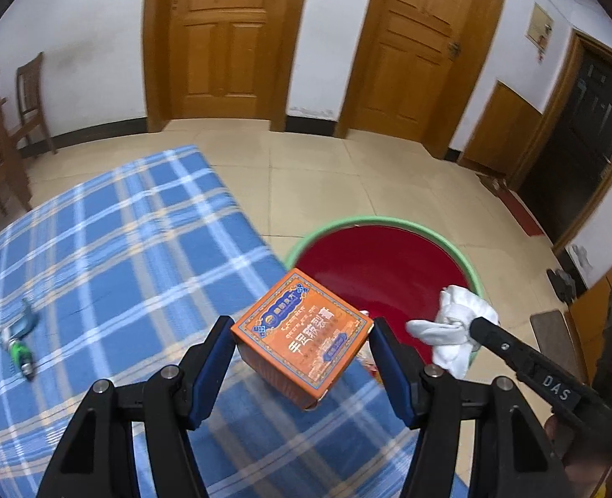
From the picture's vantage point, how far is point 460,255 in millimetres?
288

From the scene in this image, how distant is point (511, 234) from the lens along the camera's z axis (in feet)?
4.587

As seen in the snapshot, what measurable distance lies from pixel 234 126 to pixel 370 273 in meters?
1.596

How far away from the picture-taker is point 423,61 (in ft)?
4.654

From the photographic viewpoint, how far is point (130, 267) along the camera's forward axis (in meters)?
0.200

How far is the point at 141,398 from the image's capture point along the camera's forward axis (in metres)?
0.060

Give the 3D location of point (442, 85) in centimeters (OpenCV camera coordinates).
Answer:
(110.6, -133.7, 156.7)

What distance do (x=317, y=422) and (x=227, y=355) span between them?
9.7 centimetres

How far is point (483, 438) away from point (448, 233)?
54.38 inches

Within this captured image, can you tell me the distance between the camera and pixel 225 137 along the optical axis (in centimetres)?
148.2

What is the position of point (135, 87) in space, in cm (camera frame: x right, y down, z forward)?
(-114.2, -109.5, 119.0)

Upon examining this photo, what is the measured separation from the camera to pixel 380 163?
5.143 ft

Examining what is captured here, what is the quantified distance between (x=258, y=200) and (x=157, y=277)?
96.6 cm

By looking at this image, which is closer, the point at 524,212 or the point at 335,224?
the point at 335,224

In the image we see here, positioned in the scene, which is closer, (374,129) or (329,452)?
(329,452)

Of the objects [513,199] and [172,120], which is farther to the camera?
[513,199]

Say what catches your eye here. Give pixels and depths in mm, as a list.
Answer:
- orange box (302, 333): 103 mm

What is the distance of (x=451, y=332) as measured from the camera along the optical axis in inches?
6.37
